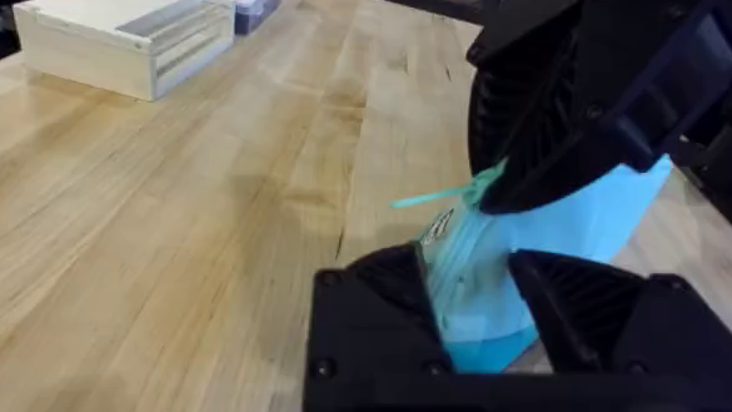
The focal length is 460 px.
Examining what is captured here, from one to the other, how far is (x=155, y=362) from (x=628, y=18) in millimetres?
232

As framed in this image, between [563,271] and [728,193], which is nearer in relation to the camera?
[563,271]

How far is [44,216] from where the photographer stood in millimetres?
266

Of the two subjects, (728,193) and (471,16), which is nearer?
(728,193)

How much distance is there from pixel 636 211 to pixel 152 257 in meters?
0.290

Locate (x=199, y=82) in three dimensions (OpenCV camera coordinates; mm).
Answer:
(-162, -121, 447)

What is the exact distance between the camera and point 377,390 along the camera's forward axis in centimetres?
9.8

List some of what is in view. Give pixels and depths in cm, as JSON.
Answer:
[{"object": "pale wooden box", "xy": [120, 39], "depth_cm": 36.6}]

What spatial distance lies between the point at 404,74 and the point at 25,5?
0.394 meters

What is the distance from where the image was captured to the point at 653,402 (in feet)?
0.305

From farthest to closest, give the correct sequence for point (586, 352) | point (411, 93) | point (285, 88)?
point (411, 93) > point (285, 88) > point (586, 352)

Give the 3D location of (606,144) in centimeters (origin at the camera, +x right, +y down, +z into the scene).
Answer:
(7.9, -2.0, 15.0)

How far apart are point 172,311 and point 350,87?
35.4 centimetres

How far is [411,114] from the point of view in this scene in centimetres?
49.4

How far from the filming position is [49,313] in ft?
0.713

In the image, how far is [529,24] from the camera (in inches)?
7.13

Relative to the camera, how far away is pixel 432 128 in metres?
0.480

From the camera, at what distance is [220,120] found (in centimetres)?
39.6
